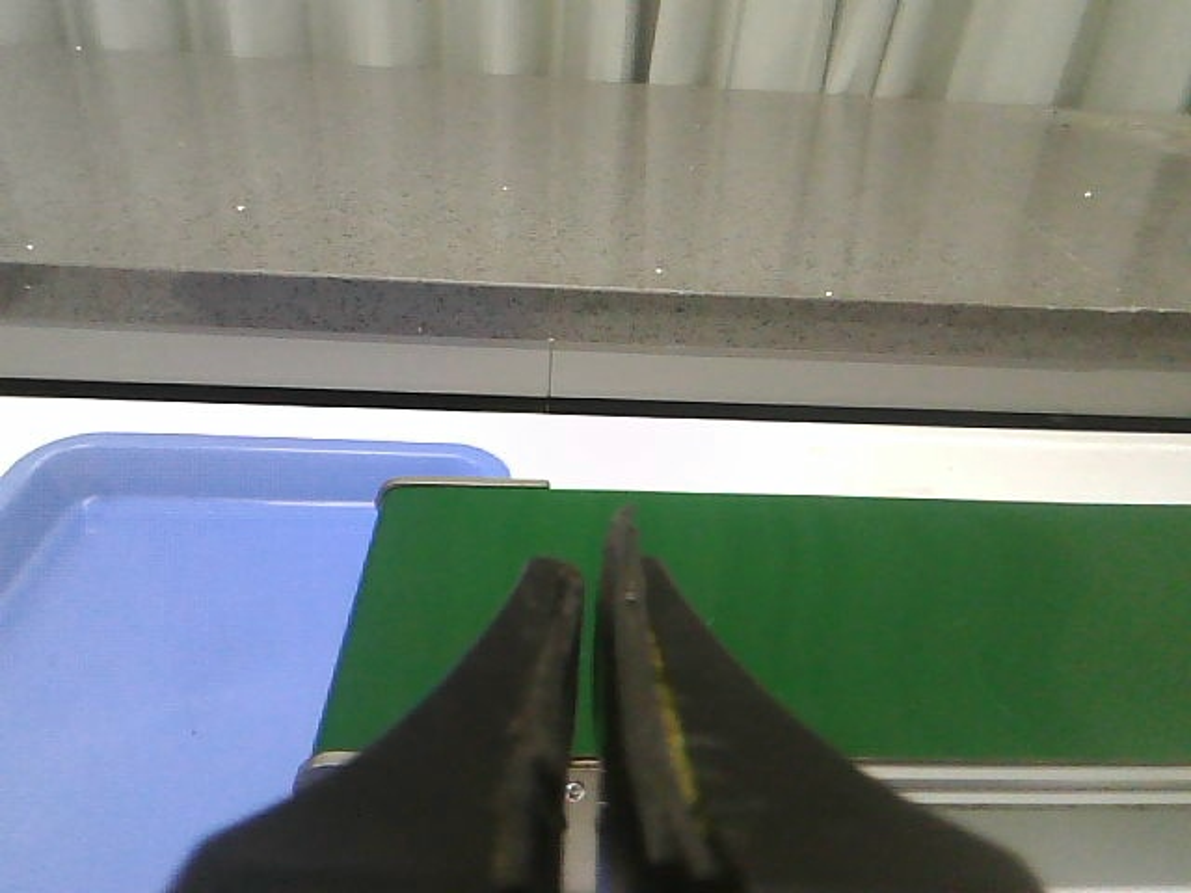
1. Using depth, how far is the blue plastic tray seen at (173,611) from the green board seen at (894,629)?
0.329 m
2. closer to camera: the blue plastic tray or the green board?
The green board
